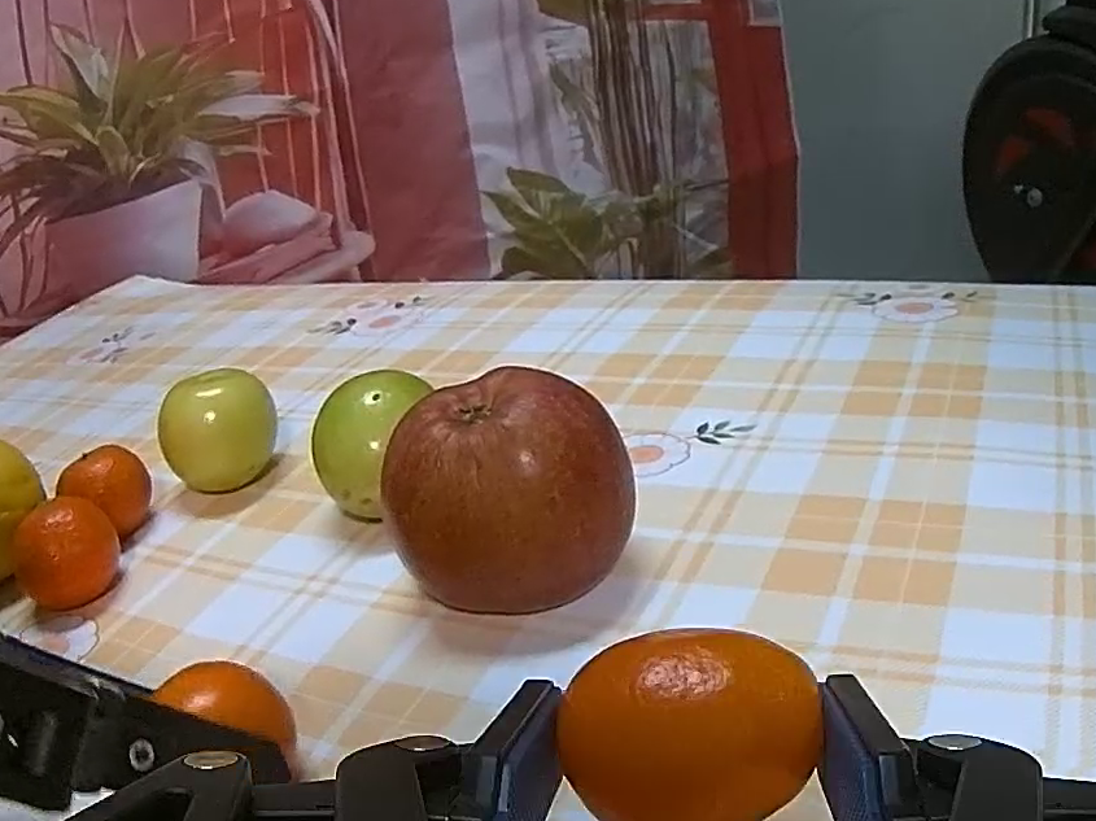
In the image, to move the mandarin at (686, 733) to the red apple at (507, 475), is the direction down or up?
Up.
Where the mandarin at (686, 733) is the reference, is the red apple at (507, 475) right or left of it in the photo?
Left.
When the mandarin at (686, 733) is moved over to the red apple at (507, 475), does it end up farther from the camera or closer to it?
Farther.
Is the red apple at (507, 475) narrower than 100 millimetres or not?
Yes.
